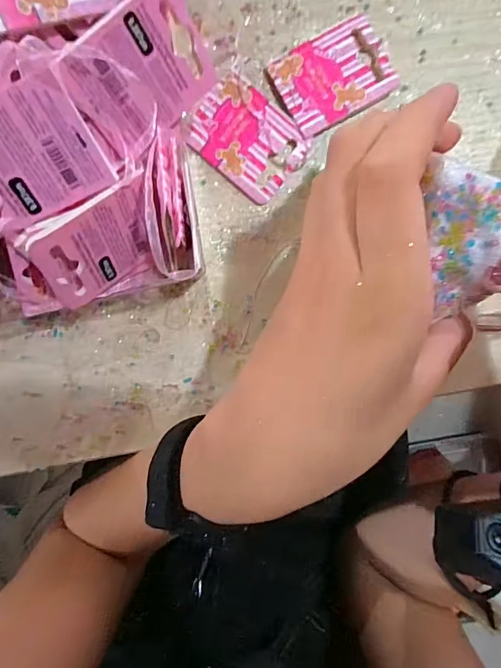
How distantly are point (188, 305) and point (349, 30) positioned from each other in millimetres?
170

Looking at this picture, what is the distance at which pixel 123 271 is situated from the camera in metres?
0.21

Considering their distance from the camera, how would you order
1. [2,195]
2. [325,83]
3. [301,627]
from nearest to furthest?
[2,195] → [325,83] → [301,627]

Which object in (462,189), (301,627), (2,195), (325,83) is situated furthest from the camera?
(301,627)

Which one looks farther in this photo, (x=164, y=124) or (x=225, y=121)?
(x=225, y=121)

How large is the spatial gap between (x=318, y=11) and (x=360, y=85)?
4.6 cm

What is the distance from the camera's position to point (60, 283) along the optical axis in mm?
190

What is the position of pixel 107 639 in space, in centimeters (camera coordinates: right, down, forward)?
(-8.3, 17.7, 26.0)

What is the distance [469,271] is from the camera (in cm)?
16.5

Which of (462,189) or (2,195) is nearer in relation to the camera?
(462,189)

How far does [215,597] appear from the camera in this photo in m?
0.32

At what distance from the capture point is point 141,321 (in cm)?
24.8

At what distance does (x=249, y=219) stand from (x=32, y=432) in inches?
6.74

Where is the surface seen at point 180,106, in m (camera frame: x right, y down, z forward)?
(-0.031, -0.101, 0.196)

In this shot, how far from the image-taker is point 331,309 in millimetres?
147

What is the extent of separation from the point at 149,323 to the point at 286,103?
5.47 inches

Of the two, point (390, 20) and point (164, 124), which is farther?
point (390, 20)

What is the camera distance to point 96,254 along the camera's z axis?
0.20 meters

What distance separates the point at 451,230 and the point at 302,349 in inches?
2.63

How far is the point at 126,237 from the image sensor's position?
202 mm

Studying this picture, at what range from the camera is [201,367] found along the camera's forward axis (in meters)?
0.25

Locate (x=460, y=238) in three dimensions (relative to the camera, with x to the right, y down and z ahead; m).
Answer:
(0.075, -0.034, 0.159)

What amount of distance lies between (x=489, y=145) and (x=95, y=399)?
10.33 inches
